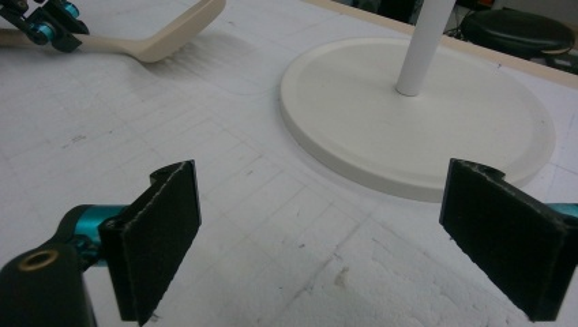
Quick one: depth of the spoon seen at (169, 34)? Roughly is fine.
268 mm.

Now determine: point (450, 74) or point (412, 292), which is farther from the camera?
Point (450, 74).

which one closer to camera, point (341, 289) or point (349, 113)?
Point (341, 289).

Looking at this photo, is point (231, 72) or point (87, 109) farther from where the picture was taken?
Point (231, 72).

distance the spoon seen at (169, 34) and point (450, 74)
Roughly is fine.
254 mm.

If you stretched a string from point (349, 113) straight to point (137, 98), how long would it be? Roughly is fine.
173 mm.

Taking depth into account, what's the distance between point (87, 109) and point (341, 289)? Roughly is fine.
228 mm.

